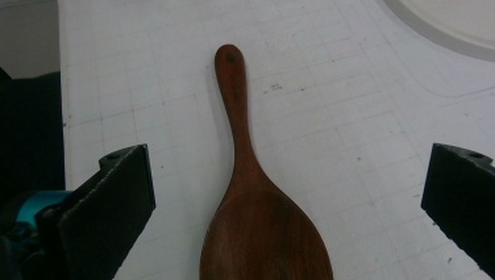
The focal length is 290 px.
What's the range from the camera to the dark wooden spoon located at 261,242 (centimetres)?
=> 16.3 cm.
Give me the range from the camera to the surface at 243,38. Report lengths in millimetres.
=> 249 mm.
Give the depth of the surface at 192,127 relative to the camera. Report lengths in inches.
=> 8.3 in.
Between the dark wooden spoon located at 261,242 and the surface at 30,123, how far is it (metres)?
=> 0.309 m.
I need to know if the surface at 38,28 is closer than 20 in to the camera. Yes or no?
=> No.
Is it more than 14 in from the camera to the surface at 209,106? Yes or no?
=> No.
